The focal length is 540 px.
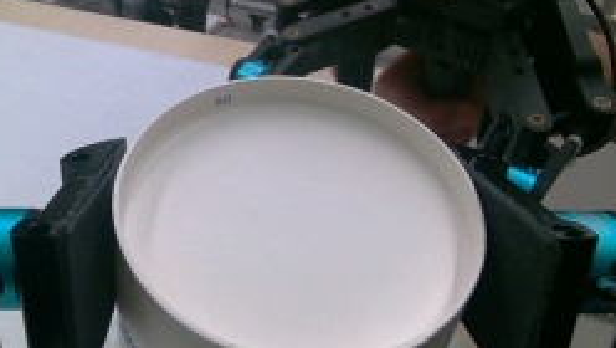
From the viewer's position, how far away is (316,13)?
8.69 inches

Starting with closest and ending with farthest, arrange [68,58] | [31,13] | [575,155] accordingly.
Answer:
[575,155] → [68,58] → [31,13]

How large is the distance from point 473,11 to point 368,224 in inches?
5.69

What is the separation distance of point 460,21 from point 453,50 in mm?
11

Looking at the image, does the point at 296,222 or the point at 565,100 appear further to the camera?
the point at 565,100

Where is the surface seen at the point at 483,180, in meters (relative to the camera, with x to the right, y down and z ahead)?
(0.029, 0.001, 0.098)

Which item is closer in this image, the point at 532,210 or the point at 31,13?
the point at 532,210

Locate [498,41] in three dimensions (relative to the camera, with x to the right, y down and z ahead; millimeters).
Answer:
(67, -48, 205)

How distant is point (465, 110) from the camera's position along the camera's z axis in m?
0.25

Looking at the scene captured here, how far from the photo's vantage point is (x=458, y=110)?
0.25 metres

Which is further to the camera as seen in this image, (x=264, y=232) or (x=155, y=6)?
(x=155, y=6)

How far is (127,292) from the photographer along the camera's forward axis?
0.248ft

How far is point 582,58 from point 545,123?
3.1cm

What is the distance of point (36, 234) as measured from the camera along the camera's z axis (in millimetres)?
68

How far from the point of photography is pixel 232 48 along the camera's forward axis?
0.55 m

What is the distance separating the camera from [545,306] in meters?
0.08

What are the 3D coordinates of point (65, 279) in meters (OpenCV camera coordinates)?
(-0.033, 0.015, 0.070)

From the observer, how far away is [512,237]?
3.44 inches

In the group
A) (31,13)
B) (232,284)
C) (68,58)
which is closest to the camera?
(232,284)

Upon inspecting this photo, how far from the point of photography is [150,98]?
1.406 ft

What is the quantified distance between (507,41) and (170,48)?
39.6cm

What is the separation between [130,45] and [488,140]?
1.376 ft
